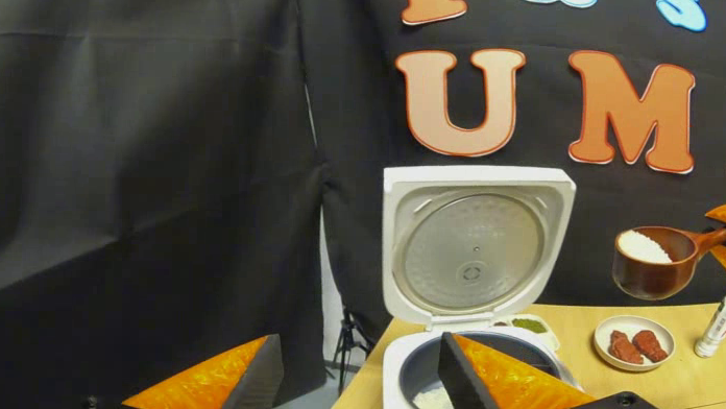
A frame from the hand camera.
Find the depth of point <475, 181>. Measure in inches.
Approx. 13.9 inches
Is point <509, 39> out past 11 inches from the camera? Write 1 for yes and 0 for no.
1
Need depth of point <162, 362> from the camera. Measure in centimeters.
Approx. 51.1 centimeters
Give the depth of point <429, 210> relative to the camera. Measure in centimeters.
Approx. 37.8 centimeters
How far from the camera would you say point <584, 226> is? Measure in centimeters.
Approx. 68.6 centimeters
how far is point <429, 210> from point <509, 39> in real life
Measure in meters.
Approx. 0.617 meters
